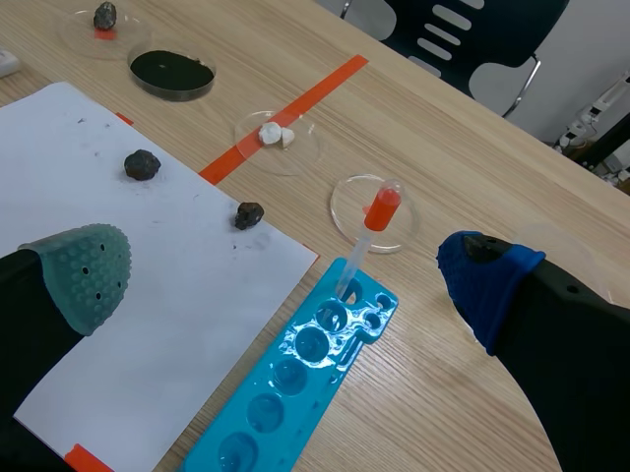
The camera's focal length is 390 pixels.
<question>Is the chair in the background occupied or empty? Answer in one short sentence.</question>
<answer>The chair appears to be empty.</answer>
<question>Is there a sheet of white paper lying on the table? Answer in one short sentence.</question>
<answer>Yes, a sheet of white paper is lying on the table.</answer>
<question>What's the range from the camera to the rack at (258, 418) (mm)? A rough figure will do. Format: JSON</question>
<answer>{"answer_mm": 197}</answer>
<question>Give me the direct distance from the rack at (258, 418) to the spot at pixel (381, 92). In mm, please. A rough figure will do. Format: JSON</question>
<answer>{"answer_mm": 429}</answer>
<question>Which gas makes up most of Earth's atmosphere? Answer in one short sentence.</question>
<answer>Nitrogen makes up most of Earth's atmosphere.</answer>
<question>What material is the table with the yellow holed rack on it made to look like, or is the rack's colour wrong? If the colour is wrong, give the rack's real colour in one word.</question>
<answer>Blue</answer>
